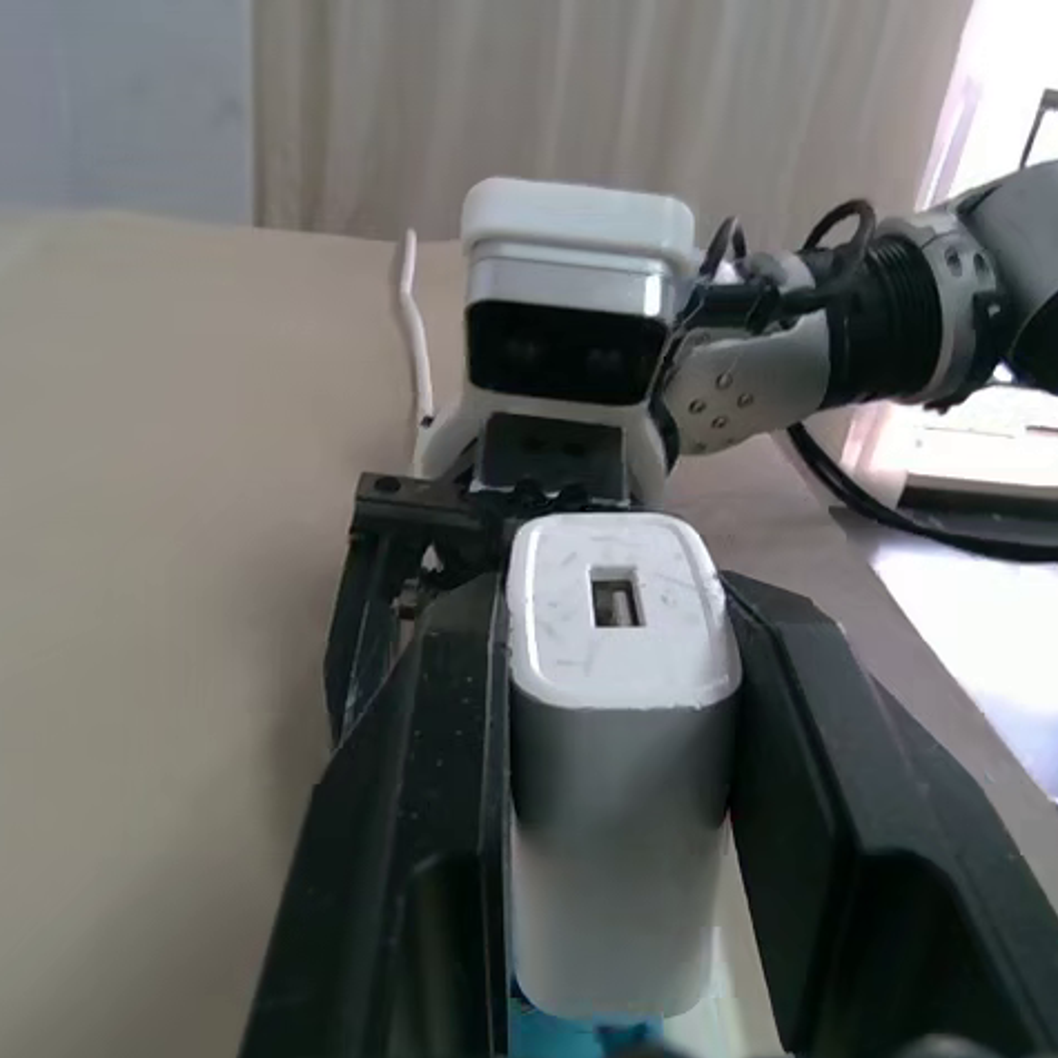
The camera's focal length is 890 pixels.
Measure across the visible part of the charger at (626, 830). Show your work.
Physical size ~ 5.8 cm
Endpoints: (621, 512), (630, 1018)
Size in pixels = sqrt((630 - 621)**2 + (1018 - 512)**2) = 506 px
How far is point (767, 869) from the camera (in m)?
0.074
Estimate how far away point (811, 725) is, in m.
0.069
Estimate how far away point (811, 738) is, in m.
0.068
